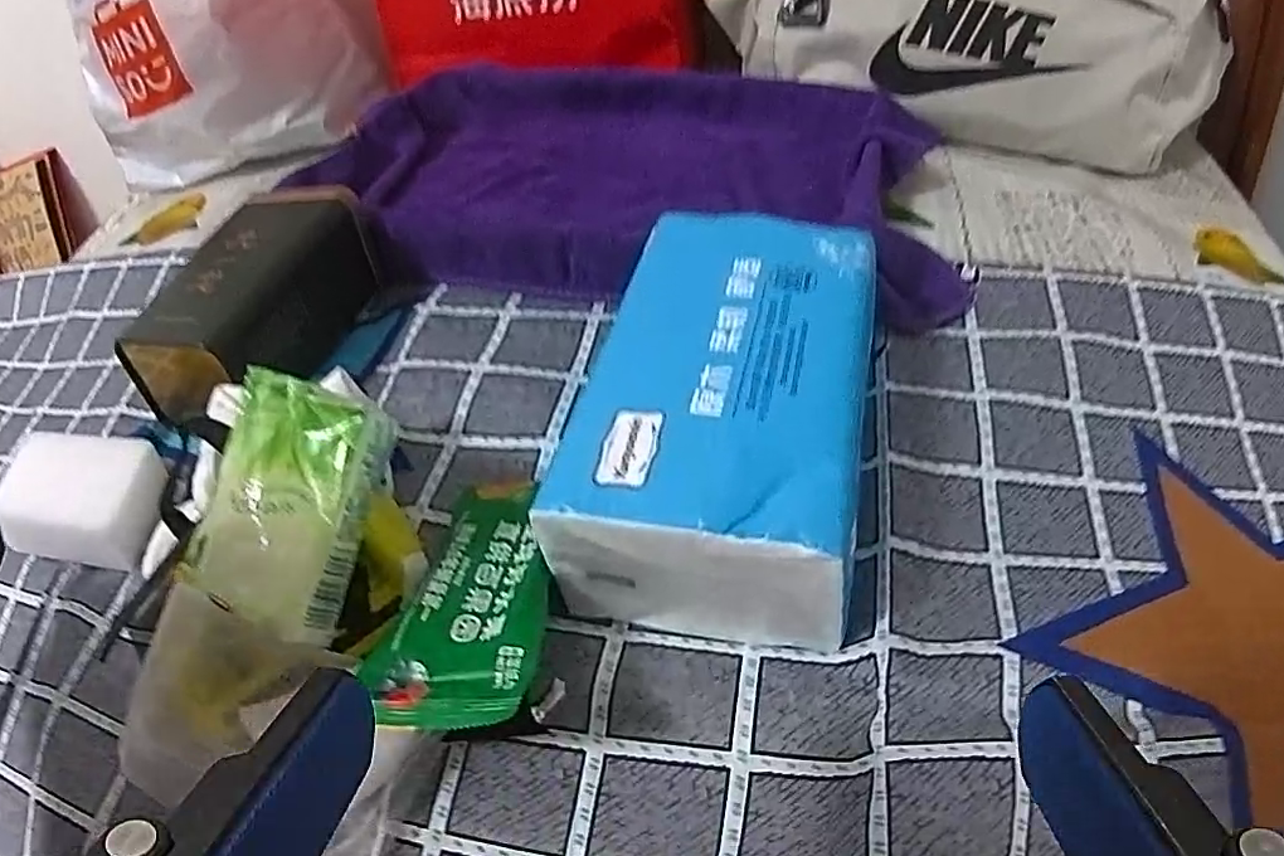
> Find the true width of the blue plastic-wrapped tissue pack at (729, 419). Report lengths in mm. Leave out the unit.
91
